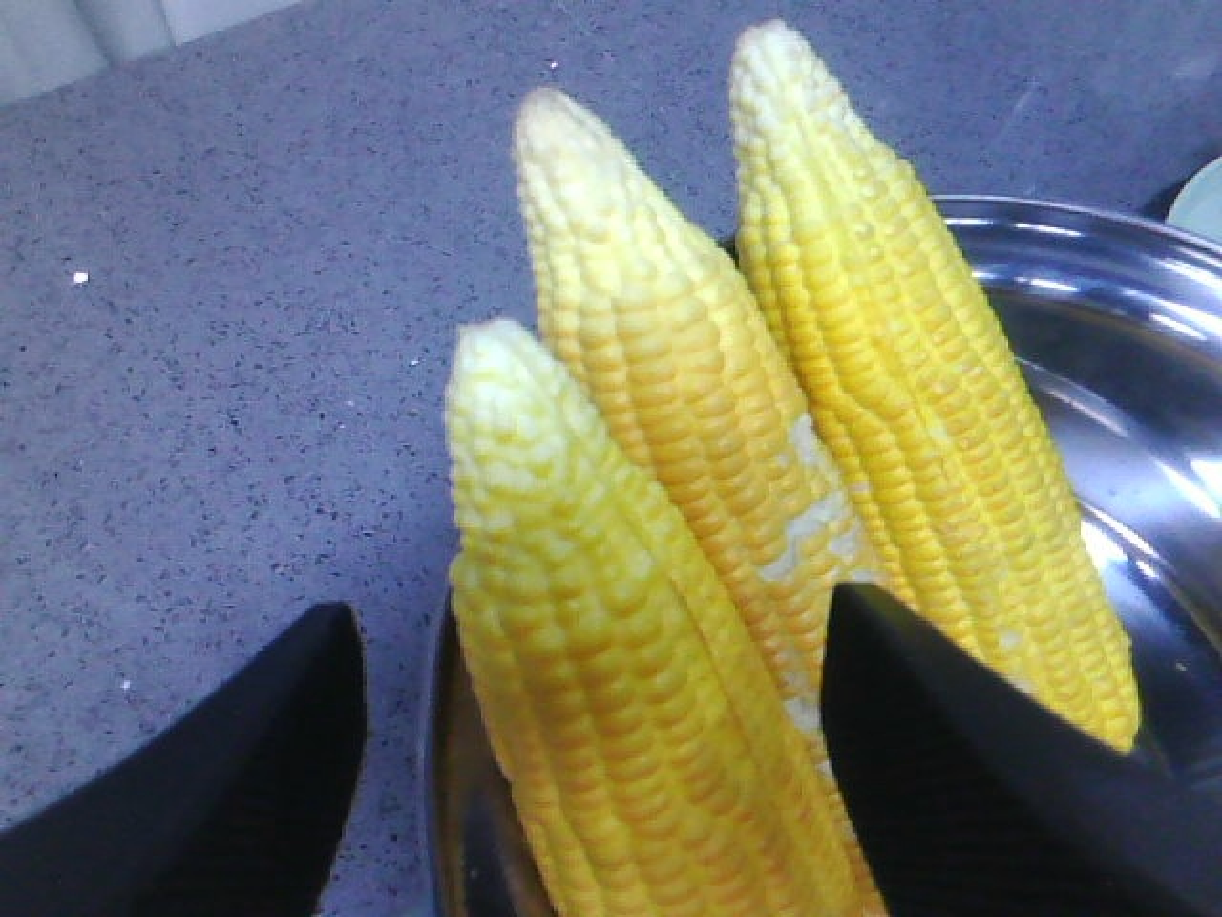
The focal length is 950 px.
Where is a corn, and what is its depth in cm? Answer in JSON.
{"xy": [652, 753], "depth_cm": 13.7}
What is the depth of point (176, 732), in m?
0.087
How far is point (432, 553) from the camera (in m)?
0.318
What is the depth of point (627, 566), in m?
0.133
